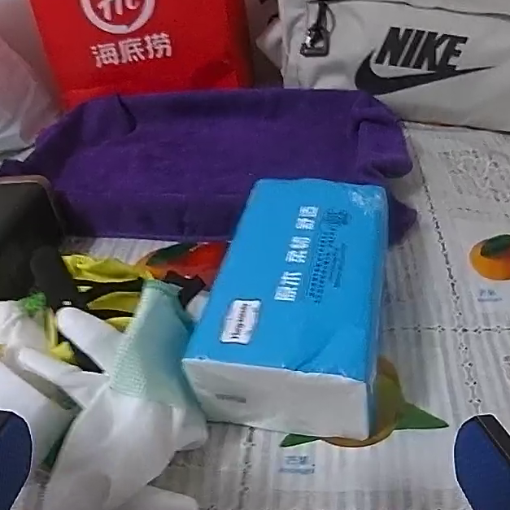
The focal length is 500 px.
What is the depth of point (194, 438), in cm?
24.5
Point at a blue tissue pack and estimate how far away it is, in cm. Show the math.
Position in the image: (284, 342)
Opposite edges: (210, 298), (379, 313)
Size in the image = sqrt((379 - 210)**2 + (313 - 298)**2) = 170 px
Physical size ~ 8.6 cm
Distance = focal length * physical size / size in the image = 500 * 8.6 / 170 = 25.3 cm
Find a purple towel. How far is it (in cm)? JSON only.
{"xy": [140, 165], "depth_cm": 48.5}
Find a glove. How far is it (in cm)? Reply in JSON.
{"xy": [140, 415], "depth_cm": 22.3}
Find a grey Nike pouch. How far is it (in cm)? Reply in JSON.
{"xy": [460, 47], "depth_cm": 43.2}
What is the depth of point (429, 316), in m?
0.30
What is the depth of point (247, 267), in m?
0.27
